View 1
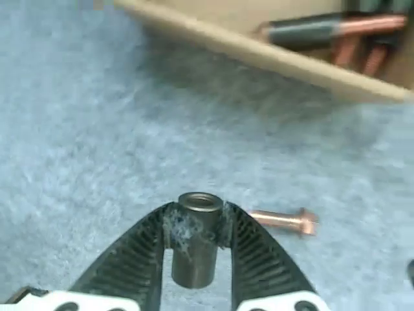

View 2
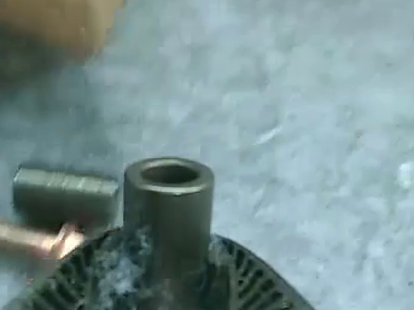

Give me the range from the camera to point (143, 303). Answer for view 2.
That's 111 mm.
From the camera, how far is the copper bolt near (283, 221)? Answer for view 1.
That's 197 mm.
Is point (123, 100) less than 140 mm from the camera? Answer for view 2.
no
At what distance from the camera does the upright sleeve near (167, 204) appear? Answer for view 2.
Roughly 103 mm from the viewpoint.
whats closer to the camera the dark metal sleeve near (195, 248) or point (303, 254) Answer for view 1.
The dark metal sleeve near (195, 248) is closer to the camera.
